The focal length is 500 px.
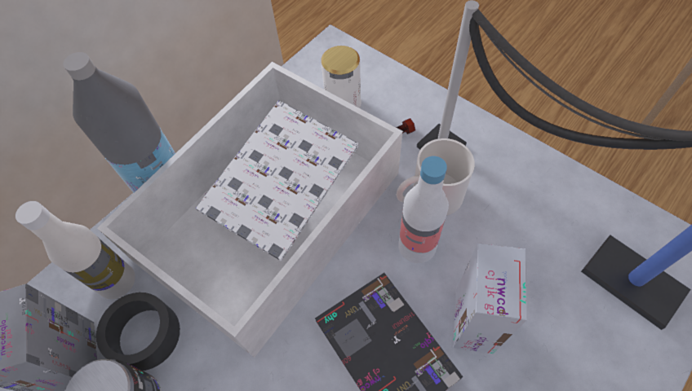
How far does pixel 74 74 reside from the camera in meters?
0.584

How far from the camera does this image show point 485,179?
2.771 feet

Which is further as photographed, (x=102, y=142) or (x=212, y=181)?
(x=212, y=181)

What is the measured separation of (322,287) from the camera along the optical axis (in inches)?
29.92

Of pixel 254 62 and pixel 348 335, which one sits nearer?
pixel 348 335

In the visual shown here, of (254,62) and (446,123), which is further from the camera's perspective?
(254,62)

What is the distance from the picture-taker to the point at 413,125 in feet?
2.884

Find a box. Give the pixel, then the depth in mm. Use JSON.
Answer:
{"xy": [490, 298], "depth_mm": 565}

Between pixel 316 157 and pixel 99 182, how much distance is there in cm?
56.3

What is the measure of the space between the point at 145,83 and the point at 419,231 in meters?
0.662

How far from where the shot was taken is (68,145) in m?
0.940

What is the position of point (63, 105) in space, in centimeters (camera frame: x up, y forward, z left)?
(16.1, 88.4, 50.4)

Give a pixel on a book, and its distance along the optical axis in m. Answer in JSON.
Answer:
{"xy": [277, 179], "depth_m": 0.738}

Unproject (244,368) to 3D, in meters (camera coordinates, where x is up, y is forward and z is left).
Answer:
(-0.247, 0.705, 0.145)

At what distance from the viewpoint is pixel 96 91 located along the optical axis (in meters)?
0.608

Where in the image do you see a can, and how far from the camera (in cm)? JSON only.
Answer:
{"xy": [342, 73], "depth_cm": 81.9}

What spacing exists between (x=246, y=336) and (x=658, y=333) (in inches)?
22.74

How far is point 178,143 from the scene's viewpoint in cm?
117.9

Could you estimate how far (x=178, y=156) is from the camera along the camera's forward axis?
2.447ft

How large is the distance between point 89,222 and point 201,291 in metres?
0.486
